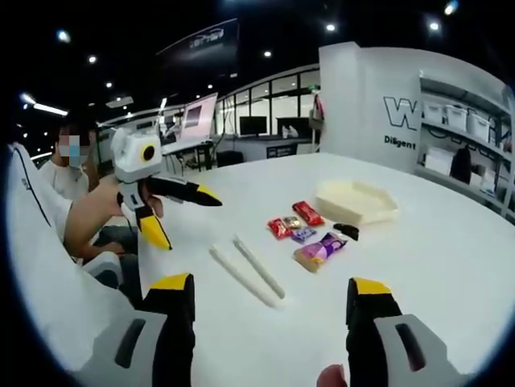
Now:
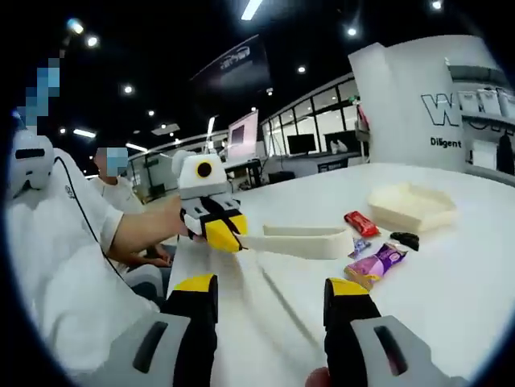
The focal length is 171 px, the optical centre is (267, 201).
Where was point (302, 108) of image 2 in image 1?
[260, 90]
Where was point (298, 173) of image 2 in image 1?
[246, 154]
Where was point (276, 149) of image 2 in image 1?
[226, 128]
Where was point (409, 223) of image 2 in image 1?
[351, 217]
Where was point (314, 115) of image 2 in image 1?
[269, 98]
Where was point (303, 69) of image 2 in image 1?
[269, 54]
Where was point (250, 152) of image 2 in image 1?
[204, 134]
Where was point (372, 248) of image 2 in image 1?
[316, 236]
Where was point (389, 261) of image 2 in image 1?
[332, 248]
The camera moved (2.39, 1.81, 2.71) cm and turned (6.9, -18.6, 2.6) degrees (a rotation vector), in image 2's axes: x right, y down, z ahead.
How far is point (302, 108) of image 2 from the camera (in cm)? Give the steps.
Match in image 1: (260, 90)
Lens distortion: too large to triangulate
Estimated depth ≈ 469.1 cm
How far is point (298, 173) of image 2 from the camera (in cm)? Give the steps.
Match in image 1: (246, 154)
Lens distortion: small
With the camera's turn undone = (246, 154) rotated by (-6.9, 18.6, -2.6) degrees = (300, 175)
Disparity in x = 300 - 298 = 2 px, too small to triangulate
Estimated depth ≈ 280.2 cm
